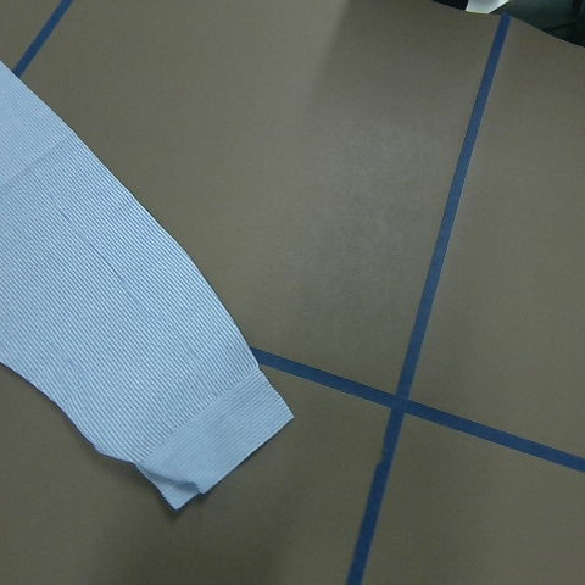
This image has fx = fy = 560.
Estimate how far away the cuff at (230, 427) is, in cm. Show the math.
True size ≈ 10.2 cm
Endpoints: (158, 488), (275, 391)
Size in the image = √((275 - 158)² + (488 - 391)²) = 152 px
Distance from the camera = focal length · true size / size in the image = 560 · 10.2 / 152 = 37.6 cm
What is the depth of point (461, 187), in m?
0.483
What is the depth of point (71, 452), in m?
0.385
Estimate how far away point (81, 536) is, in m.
0.367
